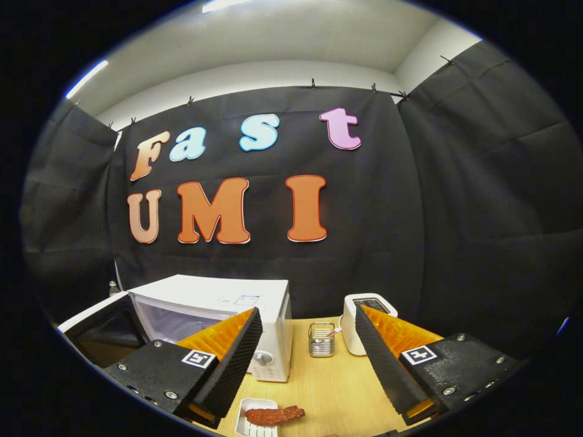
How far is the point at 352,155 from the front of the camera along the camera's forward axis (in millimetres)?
770

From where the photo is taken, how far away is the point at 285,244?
28.88 inches

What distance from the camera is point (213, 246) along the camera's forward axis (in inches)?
29.19

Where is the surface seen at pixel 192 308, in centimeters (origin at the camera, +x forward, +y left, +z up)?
(30.2, 19.6, -19.4)

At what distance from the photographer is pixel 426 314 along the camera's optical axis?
1.995 feet

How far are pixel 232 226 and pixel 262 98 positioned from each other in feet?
2.496

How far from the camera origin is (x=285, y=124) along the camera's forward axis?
2.620 ft

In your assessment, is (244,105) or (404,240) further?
(244,105)

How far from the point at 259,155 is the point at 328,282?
2.153 ft

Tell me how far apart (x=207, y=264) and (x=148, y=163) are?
2.211 feet

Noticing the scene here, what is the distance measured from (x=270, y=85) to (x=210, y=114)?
2.514 feet

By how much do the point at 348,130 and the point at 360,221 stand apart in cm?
48.6

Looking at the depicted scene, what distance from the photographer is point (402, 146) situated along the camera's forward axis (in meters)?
0.773

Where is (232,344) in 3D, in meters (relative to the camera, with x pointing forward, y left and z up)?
(0.089, 0.037, -0.085)

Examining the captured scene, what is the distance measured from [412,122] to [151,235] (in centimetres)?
148.5

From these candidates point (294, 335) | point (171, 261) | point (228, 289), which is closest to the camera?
point (228, 289)

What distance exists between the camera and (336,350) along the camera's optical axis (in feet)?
1.327

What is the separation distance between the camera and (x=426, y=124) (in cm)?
68.9

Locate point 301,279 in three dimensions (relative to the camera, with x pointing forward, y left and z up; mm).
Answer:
(716, -37, -268)

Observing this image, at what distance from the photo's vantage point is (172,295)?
35.2 cm

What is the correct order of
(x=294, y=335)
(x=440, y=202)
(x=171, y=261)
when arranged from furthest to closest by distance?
(x=171, y=261) → (x=440, y=202) → (x=294, y=335)

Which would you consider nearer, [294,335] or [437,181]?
[294,335]

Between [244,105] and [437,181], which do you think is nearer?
[437,181]
